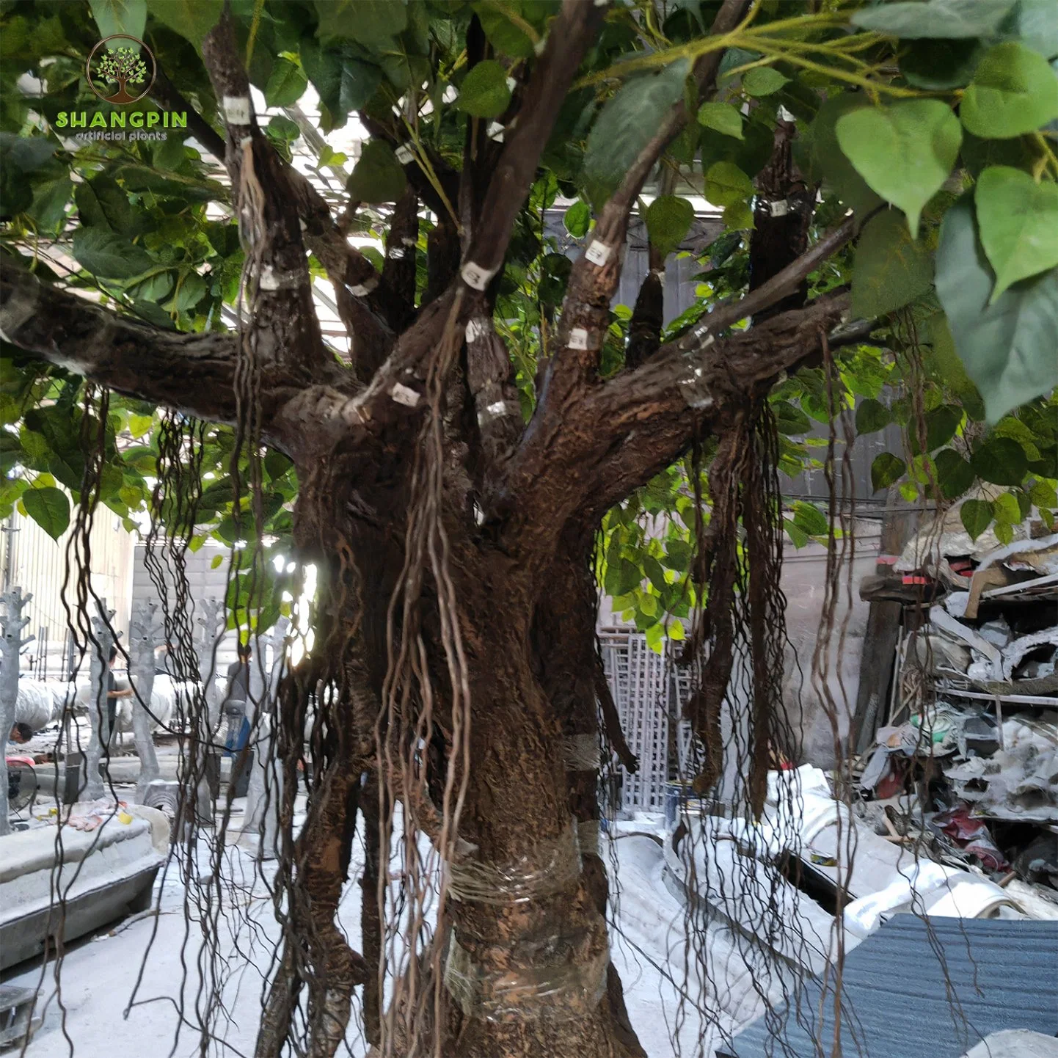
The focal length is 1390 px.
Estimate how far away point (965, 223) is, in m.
2.07
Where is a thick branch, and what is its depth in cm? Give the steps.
Location: (263, 218)
Endpoints: (218, 24), (301, 361)
Apparent size = sqrt((301 - 218)^2 + (361 - 24)^2) = 347 px
Actual size ≈ 69.1 cm
Depth = focal length * actual size / apparent size = 1390 * 69.1 / 347 = 276.8 cm
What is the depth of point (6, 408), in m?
3.30
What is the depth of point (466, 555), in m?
3.02
